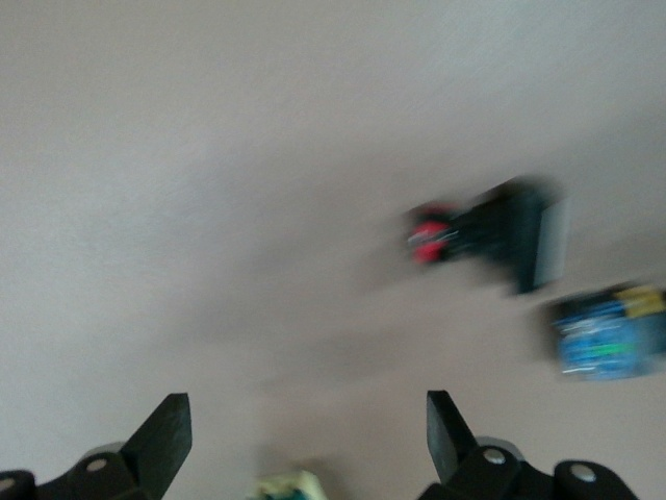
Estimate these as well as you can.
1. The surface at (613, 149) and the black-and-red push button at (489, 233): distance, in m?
0.071
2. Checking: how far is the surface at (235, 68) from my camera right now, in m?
0.200
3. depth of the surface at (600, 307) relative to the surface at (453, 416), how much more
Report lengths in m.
0.067
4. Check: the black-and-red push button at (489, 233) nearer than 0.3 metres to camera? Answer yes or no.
Yes.
